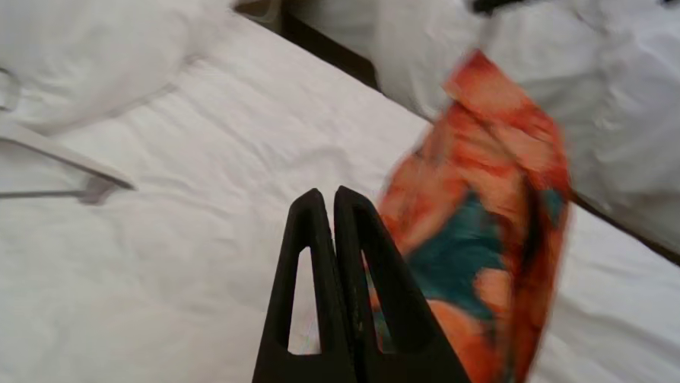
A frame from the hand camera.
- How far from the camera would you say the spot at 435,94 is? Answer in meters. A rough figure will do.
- 1.34m.
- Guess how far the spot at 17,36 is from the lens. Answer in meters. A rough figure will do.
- 0.77m.
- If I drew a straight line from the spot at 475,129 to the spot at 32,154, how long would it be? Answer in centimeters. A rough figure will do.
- 75cm.
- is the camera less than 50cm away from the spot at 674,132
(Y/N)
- N.
